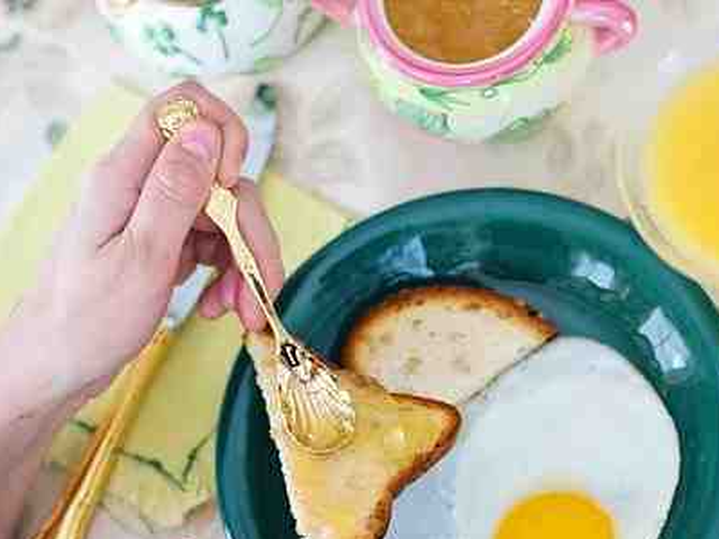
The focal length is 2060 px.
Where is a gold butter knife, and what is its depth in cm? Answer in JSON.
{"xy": [134, 384], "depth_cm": 87.4}
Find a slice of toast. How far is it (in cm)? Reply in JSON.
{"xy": [354, 471], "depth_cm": 81.7}
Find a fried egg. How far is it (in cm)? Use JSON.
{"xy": [539, 500], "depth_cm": 83.6}
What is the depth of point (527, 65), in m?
0.813
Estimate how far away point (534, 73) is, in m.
0.819
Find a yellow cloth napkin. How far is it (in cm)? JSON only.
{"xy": [191, 361], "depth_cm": 88.4}
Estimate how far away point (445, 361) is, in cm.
86.5
